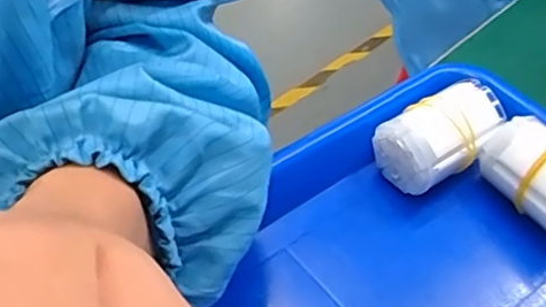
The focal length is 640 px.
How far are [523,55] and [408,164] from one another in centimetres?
15.6

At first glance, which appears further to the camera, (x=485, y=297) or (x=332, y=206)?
(x=332, y=206)

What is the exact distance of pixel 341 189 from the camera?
1.099ft

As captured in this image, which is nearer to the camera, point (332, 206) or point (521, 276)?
point (521, 276)

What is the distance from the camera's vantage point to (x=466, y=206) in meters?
0.324

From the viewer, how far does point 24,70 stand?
0.729 feet

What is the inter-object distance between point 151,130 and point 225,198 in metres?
0.033

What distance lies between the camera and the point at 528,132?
0.309 metres

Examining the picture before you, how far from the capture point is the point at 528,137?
1.008ft

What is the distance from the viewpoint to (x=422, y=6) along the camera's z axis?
92.3 centimetres

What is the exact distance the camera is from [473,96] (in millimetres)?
324

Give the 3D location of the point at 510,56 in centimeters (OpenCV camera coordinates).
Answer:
(15.3, -6.2, 41.0)

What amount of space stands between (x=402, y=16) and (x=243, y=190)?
0.818 meters

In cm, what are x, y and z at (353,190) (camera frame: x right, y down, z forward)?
(4.2, 1.9, 33.3)

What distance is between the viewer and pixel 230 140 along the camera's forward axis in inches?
8.18

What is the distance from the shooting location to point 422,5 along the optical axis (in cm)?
92.3

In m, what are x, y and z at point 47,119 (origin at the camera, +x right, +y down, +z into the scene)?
(-0.066, -0.010, 0.193)

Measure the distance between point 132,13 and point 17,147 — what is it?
0.122 m

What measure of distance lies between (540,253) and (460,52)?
16.2cm

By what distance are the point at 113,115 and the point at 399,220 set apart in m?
0.173
